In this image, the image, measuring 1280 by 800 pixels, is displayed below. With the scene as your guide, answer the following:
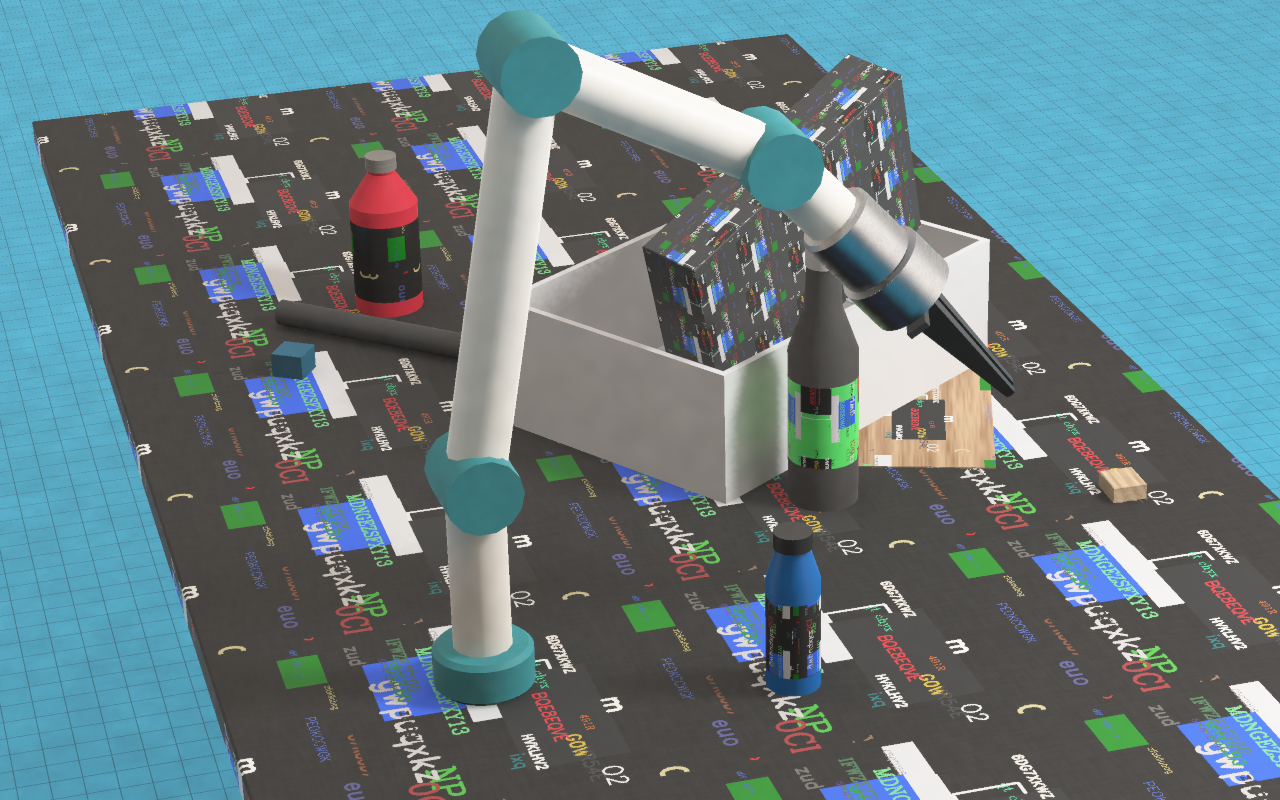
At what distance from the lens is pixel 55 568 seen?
4.39 meters

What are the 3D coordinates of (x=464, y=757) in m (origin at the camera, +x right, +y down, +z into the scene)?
(-0.129, 0.263, 2.279)

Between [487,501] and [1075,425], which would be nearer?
[487,501]

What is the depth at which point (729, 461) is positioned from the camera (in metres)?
2.62

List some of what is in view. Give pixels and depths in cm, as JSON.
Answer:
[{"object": "bottle", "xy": [793, 613], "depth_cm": 231.6}]

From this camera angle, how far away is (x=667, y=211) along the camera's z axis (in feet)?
10.66

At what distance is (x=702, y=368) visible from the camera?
2599mm

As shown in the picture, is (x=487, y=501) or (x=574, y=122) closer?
(x=487, y=501)

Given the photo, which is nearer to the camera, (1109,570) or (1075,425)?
(1109,570)

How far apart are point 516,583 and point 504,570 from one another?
0.647 ft

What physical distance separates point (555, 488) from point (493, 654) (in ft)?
1.15

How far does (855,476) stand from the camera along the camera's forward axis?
2.62 m

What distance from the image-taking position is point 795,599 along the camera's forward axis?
2311mm

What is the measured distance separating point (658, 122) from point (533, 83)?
110 mm

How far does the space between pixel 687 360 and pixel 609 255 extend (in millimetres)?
249

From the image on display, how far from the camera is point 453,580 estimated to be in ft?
7.62

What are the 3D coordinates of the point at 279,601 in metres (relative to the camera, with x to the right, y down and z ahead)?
(-0.291, 0.163, 2.501)

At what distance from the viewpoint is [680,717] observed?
7.620 feet
